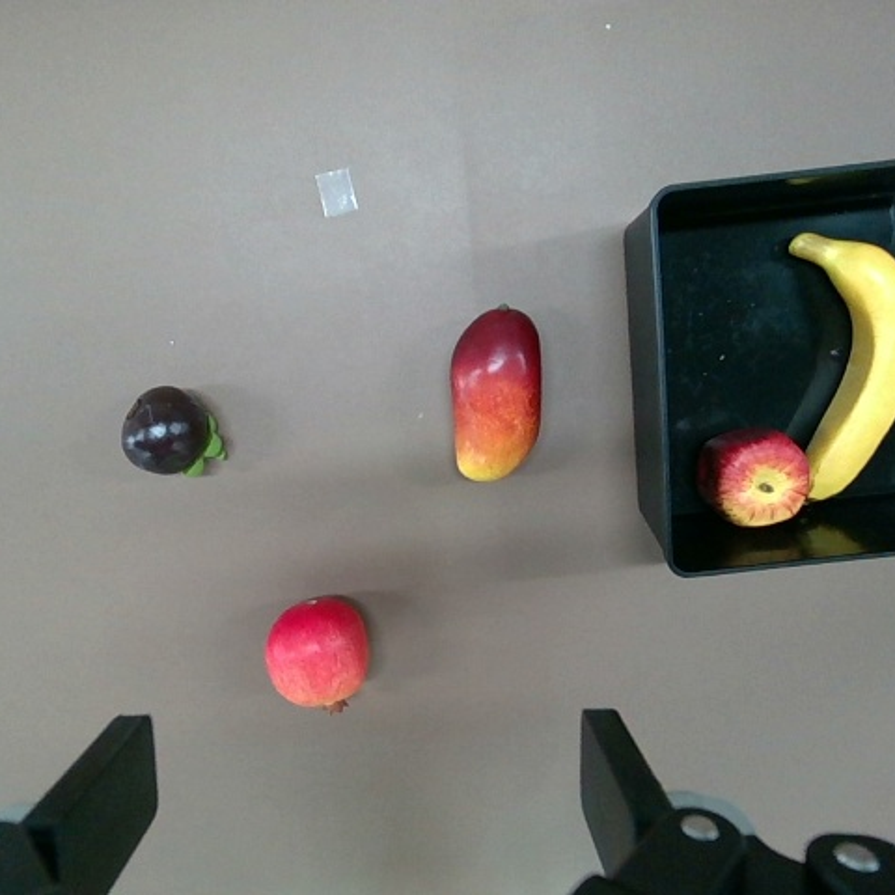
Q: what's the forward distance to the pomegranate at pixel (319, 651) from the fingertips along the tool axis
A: 13.4 inches
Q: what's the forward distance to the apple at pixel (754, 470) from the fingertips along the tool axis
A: 12.8 inches
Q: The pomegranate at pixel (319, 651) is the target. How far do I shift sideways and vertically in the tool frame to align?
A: left 2.4 inches and down 4.2 inches
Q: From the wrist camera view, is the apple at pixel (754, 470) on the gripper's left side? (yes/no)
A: no
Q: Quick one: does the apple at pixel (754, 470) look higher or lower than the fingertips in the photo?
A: higher
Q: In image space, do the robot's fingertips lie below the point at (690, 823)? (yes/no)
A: no
